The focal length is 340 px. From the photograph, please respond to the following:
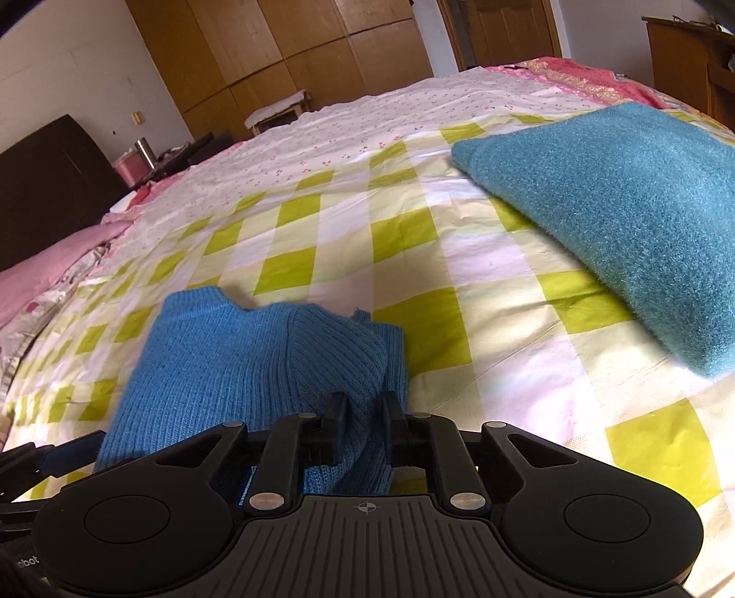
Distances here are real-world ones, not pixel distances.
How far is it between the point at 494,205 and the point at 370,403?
8.68 inches

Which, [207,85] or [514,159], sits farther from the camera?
[207,85]

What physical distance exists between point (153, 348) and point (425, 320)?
17.5 cm

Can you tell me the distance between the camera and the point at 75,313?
53.6cm

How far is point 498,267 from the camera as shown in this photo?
0.219m

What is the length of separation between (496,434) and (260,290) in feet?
0.849

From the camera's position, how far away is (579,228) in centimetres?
17.5

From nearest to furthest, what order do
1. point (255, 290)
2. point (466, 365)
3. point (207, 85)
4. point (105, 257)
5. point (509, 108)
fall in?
point (466, 365), point (255, 290), point (509, 108), point (105, 257), point (207, 85)

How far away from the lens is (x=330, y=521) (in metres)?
0.051

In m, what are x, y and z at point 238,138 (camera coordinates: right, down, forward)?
(-0.864, -1.193, 1.942)

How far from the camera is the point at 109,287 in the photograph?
1.719 feet

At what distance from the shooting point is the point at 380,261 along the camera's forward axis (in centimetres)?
26.8

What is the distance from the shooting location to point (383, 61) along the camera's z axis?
1.691 m

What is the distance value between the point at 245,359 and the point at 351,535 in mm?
132

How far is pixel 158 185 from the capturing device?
1219 mm

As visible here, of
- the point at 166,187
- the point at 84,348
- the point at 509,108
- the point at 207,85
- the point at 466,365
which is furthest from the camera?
the point at 207,85

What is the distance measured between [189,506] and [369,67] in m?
2.302

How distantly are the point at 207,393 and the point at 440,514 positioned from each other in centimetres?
13.5

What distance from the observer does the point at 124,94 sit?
1.339 metres

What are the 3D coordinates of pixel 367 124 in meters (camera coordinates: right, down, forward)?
(-0.003, -0.402, 0.637)

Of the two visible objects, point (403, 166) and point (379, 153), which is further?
point (379, 153)

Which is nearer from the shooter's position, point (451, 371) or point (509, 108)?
point (451, 371)

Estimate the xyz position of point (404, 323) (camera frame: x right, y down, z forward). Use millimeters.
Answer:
(22, 4, 209)
